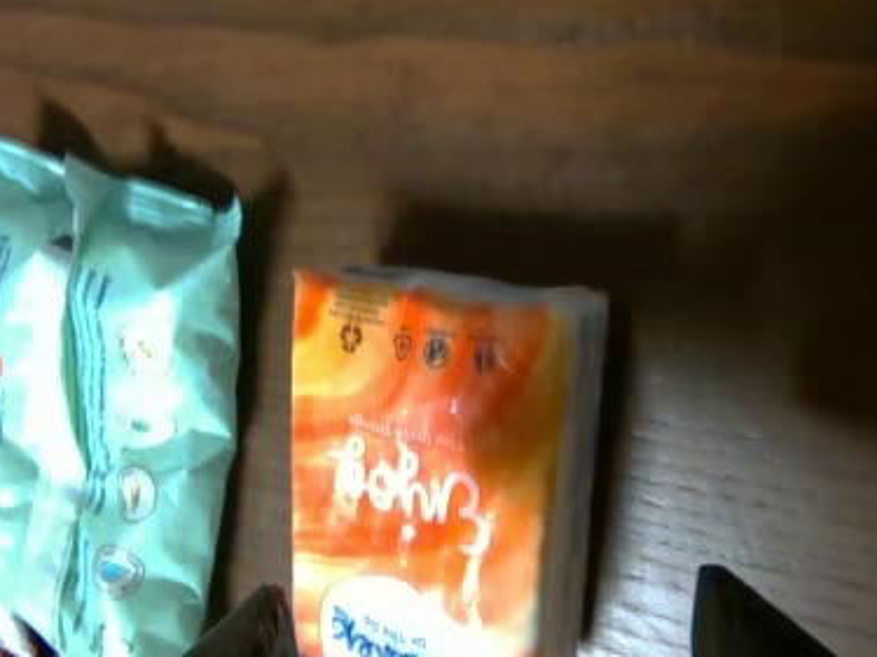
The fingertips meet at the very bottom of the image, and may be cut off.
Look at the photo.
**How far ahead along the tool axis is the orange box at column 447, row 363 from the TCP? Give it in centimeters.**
Something like 3.1 cm.

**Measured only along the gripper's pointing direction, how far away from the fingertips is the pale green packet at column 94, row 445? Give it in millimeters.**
The pale green packet at column 94, row 445 is 76 mm ahead.

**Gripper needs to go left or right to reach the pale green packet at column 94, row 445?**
Going by the photo, left.

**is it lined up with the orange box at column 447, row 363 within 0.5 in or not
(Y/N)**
N

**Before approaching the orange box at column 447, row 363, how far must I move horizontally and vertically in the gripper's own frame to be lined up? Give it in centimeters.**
Move 0.4 cm left and 2.4 cm up.

